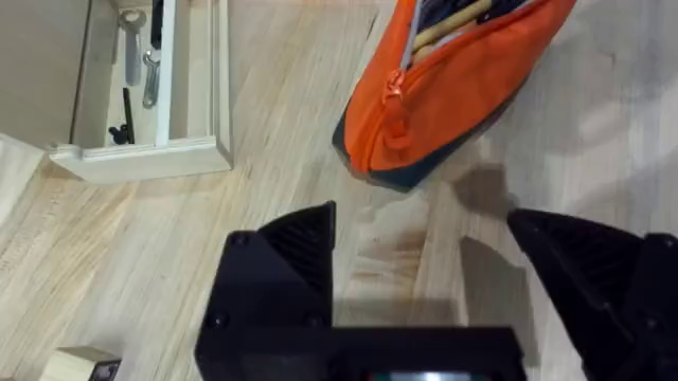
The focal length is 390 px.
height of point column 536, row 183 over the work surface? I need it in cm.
0.0 centimetres
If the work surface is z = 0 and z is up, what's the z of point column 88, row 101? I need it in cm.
3.3 centimetres
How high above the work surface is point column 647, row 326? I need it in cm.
17.9 centimetres
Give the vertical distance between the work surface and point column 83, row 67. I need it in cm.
4.2 centimetres
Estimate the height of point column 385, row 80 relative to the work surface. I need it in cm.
9.0 centimetres
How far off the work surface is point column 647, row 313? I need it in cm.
17.8 centimetres
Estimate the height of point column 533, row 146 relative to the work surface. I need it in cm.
0.0 centimetres
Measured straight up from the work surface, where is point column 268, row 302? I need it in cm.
18.1 centimetres
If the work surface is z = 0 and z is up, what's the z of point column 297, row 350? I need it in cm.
19.7 centimetres
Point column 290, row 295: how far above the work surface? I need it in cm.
18.0 centimetres
